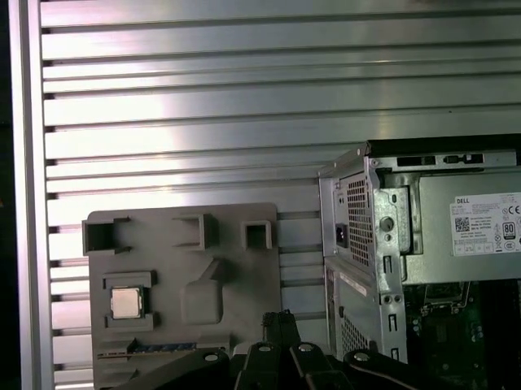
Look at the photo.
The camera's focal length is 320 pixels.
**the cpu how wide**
Around 1.3 inches.

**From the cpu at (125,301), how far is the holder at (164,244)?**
Around 2.9 inches.

